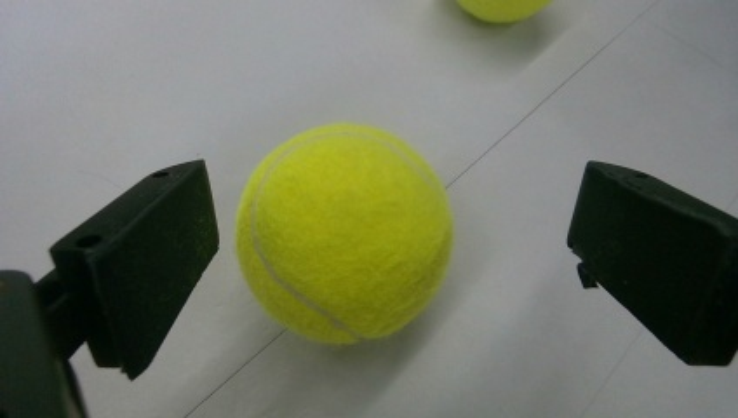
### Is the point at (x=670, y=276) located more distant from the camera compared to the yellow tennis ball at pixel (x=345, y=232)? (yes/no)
no

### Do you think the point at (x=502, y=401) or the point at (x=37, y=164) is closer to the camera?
the point at (x=502, y=401)

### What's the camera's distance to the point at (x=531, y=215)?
16.0 centimetres

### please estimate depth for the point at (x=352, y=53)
19.6 centimetres

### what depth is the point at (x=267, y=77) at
18.5 centimetres

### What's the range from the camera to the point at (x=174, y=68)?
18.4 centimetres

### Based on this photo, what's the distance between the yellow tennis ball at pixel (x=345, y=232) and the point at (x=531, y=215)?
10.3 centimetres

